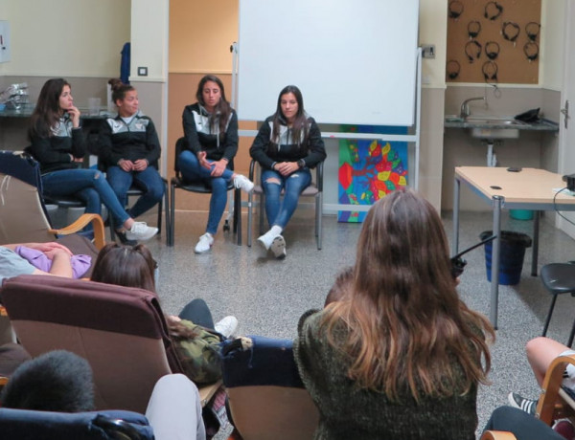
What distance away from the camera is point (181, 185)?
20.5ft

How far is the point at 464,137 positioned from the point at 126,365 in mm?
5971

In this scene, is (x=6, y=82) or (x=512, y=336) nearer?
(x=512, y=336)

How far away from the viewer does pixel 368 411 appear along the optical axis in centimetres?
186

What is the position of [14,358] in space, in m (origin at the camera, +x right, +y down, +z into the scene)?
(-0.84, 0.43, 2.66)

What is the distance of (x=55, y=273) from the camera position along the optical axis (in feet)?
11.7

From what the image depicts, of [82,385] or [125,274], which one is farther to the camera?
[125,274]

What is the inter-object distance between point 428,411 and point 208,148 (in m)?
4.77

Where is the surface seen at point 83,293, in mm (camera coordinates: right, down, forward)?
(-523, 188, 2215)

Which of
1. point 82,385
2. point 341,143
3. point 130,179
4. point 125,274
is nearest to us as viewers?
point 82,385

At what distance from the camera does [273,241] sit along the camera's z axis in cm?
584

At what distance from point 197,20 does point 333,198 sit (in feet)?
10.4

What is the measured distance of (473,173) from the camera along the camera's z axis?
5.33 metres

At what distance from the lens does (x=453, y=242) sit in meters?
5.74

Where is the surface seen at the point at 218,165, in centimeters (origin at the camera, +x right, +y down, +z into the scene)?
(-50, -39, 620)

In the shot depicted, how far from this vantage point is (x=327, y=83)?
6910 millimetres

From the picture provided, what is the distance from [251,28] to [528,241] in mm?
2929

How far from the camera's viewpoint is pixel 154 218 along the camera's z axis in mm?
7113

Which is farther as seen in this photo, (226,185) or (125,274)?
(226,185)

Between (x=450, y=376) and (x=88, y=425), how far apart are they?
79 cm

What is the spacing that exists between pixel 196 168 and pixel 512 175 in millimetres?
2264

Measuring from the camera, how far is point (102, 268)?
2.57m

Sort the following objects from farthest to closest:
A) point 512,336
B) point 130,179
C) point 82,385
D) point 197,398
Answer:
point 130,179
point 512,336
point 197,398
point 82,385
